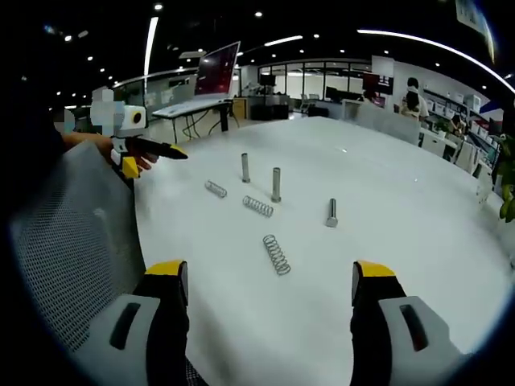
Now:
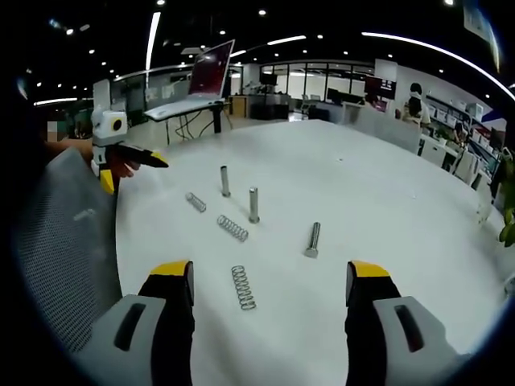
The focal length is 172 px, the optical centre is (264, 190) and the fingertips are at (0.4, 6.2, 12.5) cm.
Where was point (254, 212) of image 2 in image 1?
[276, 192]
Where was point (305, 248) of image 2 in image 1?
[326, 219]
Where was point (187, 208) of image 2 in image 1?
[207, 195]
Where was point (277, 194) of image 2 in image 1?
[293, 179]
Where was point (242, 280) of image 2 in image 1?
[275, 247]
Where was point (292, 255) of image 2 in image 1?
[315, 226]
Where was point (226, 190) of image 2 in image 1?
[246, 177]
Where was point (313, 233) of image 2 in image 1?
[332, 206]
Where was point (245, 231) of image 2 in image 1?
[270, 207]
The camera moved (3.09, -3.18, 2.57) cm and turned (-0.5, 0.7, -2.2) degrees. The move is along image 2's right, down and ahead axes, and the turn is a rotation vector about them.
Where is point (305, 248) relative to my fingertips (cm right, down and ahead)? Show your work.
Same point in image 1: (326, 219)
Lens distortion: too large to triangulate
Depth by eye ~ 21.7 cm
Right of the camera ~ 5.5 cm
Down from the camera ~ 7.9 cm
Offset = (right, down, depth) - fingertips = (5.5, 7.9, 21.7) - (0.4, 6.2, 12.5) = (5.1, 1.7, 9.2) cm
Between the fingers? no
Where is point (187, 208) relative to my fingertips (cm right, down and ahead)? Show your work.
Same point in image 1: (207, 195)
Lens distortion: too large to triangulate
Depth by eye ~ 28.0 cm
Right of the camera ~ -13.7 cm
Down from the camera ~ 3.3 cm
Offset = (right, down, depth) - fingertips = (-13.7, 3.3, 28.0) - (0.4, 6.2, 12.5) = (-14.1, -2.9, 15.5) cm
Between the fingers? no
